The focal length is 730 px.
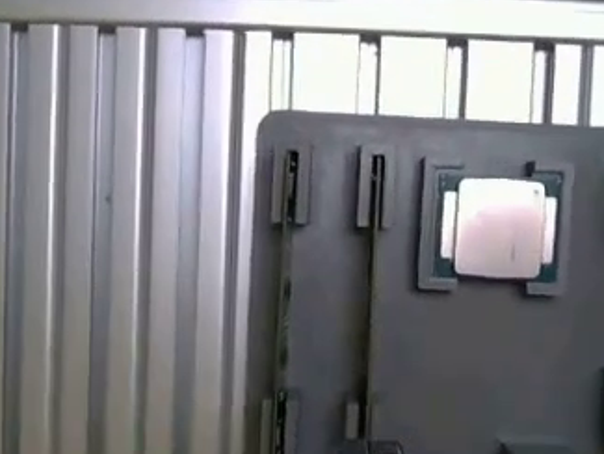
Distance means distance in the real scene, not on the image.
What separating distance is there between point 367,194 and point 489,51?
94 mm

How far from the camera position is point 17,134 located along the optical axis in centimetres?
33.9

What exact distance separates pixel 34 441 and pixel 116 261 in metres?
0.09

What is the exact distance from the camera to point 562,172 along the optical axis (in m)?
0.32

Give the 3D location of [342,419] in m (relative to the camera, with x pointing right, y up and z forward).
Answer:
(0.018, -0.087, 0.326)

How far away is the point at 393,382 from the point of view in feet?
1.07

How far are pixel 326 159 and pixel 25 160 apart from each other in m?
0.14

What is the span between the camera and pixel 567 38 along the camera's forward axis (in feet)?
1.09

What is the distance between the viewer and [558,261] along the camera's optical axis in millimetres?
315

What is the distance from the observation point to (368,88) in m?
0.34

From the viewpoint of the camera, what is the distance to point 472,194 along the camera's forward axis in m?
0.31

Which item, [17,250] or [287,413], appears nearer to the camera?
[287,413]

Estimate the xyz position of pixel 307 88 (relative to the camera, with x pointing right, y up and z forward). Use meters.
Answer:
(0.003, 0.063, 0.335)

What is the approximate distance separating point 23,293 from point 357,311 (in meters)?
0.15

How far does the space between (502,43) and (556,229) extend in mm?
89

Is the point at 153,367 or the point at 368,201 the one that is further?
the point at 153,367

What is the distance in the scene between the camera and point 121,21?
0.34 m

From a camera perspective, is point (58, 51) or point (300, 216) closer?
point (300, 216)

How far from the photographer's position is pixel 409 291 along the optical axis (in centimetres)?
32.6

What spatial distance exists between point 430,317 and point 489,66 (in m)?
0.12

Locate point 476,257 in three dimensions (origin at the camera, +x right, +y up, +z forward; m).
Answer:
(0.075, -0.013, 0.313)
